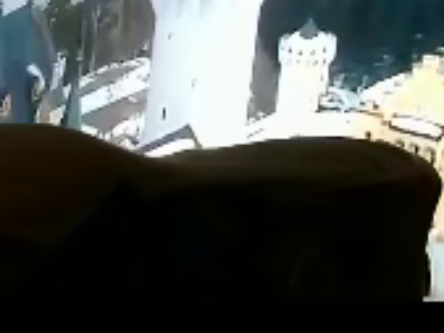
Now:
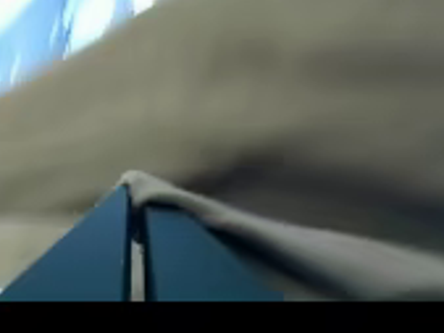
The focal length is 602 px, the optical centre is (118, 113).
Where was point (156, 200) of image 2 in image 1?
on the gripper
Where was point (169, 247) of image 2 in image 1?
on the gripper
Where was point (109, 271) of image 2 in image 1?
on the gripper
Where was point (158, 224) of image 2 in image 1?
on the gripper
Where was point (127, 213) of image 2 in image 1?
on the gripper
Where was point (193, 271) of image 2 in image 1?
on the gripper
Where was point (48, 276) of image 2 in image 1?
on the gripper
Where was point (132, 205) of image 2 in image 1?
on the gripper
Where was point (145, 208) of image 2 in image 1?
on the gripper
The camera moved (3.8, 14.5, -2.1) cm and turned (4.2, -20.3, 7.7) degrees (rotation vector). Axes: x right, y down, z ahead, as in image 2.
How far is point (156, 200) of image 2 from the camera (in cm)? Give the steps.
Same point in image 1: it moves with the camera, so can't triangulate
Depth ≈ 15.0 cm
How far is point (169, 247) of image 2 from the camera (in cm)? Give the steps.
Same point in image 1: it moves with the camera, so can't triangulate
Depth ≈ 12.3 cm
